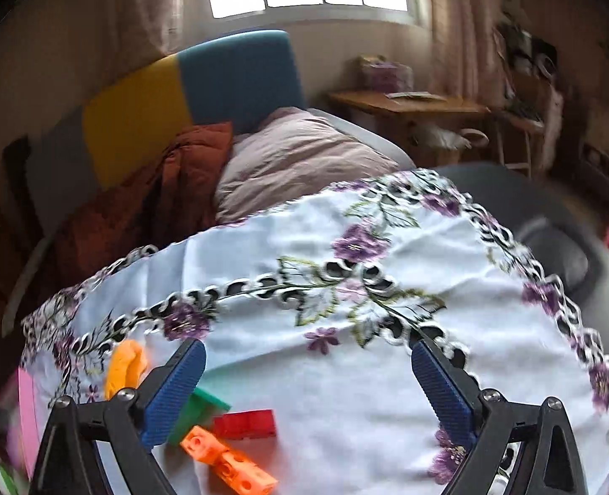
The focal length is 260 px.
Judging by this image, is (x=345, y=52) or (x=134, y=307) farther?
(x=345, y=52)

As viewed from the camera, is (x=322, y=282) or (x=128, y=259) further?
(x=128, y=259)

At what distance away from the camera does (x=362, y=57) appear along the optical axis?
3.152 ft

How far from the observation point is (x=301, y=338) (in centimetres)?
21.4

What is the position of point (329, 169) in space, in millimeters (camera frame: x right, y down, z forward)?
(44, -141, 450)

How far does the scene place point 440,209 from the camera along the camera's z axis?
1.046ft

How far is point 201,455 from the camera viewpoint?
115mm

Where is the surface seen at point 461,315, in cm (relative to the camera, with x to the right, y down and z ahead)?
(14.6, 6.1, 20.2)

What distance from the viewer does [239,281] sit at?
10.83 inches

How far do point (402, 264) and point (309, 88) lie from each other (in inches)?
40.63

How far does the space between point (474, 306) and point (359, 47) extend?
1.26 metres

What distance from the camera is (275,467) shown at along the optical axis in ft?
0.44

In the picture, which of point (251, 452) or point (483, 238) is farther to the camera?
point (483, 238)

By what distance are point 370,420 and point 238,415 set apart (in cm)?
9.5

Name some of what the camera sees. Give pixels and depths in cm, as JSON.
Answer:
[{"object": "flowered cloth", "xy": [352, 370], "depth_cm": 18.8}, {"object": "orange block", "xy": [230, 465], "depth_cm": 12.0}]

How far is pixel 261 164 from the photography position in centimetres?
49.3

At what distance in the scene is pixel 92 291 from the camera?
0.30m

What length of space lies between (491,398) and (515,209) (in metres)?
0.38
